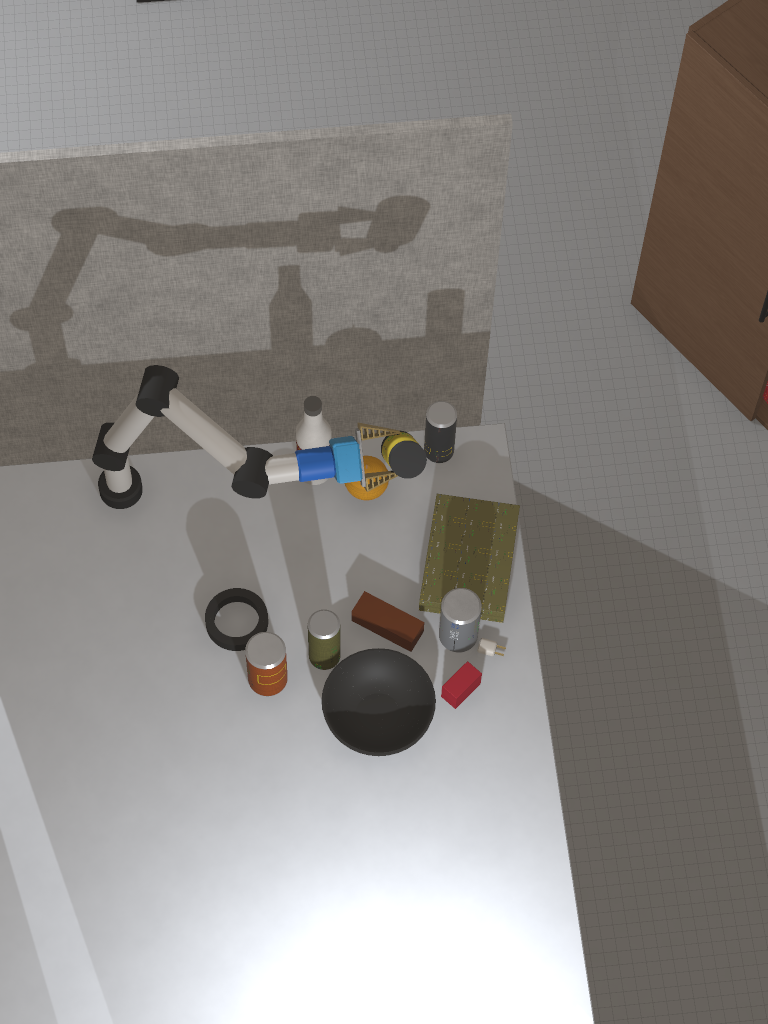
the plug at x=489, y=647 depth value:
3.8 meters
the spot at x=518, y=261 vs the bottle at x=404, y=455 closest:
the bottle at x=404, y=455
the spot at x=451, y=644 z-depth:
3.8 meters
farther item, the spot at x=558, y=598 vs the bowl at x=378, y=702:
the spot at x=558, y=598
